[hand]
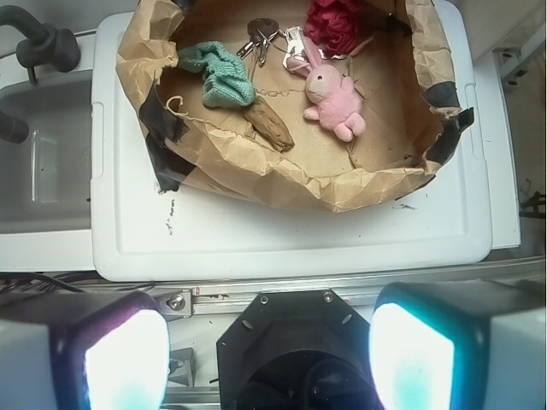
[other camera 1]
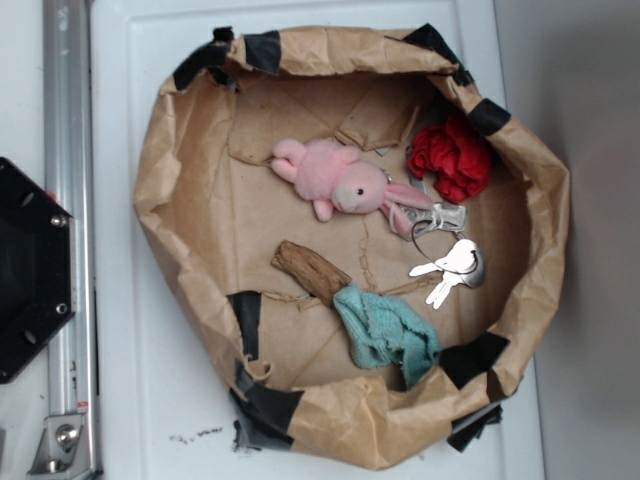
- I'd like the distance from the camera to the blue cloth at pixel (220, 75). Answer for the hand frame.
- Maybe 25.4 cm.
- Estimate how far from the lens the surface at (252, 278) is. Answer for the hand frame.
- Roughly 28.1 cm.
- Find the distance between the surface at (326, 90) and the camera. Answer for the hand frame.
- It's roughly 26.3 cm from the lens.
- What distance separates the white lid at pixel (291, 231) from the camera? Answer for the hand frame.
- 28.2 cm.
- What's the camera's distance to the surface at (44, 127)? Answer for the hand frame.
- Looks like 31.6 cm.
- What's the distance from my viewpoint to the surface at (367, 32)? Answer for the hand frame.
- I'd say 28.0 cm.
